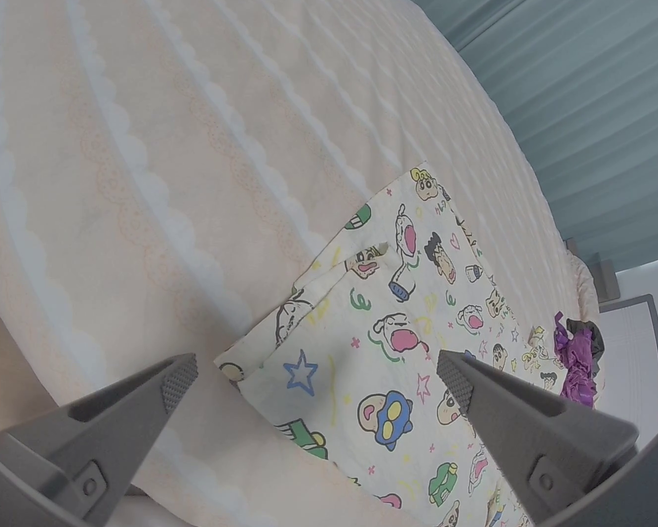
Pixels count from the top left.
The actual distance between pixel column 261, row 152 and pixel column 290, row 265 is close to 3.4 inches.
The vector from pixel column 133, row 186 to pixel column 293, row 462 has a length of 7.5 inches.
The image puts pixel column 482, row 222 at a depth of 15.3 inches.
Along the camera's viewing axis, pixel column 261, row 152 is 6.9 inches out.
